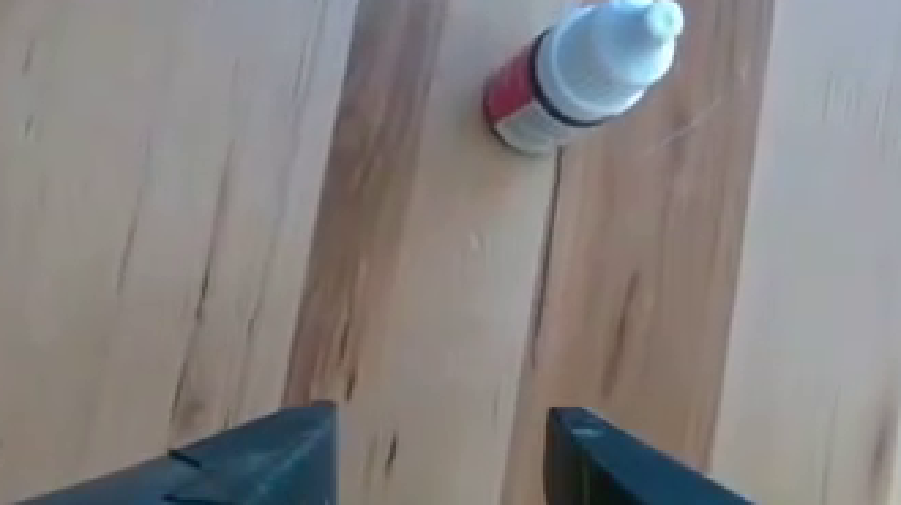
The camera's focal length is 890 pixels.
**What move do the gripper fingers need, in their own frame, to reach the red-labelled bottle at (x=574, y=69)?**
0.9 inches right, 1.5 inches up and 1.9 inches forward to get there.

